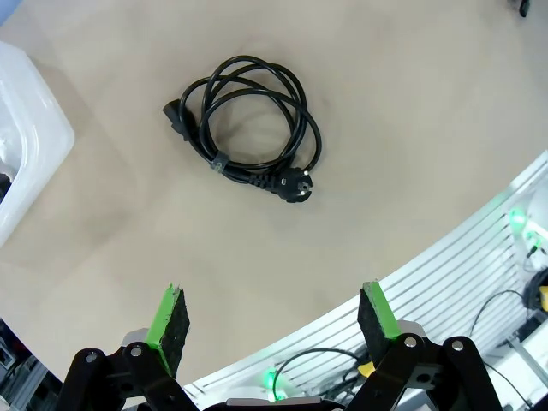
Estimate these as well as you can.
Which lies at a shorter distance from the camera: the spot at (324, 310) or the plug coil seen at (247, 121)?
The plug coil seen at (247, 121).

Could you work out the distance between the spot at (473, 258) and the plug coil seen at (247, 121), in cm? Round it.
54 cm.

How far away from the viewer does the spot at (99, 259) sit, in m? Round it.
0.35 m.

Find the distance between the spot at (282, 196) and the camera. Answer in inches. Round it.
12 in.

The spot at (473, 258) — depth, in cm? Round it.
55 cm.

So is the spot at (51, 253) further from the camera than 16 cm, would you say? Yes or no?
Yes.

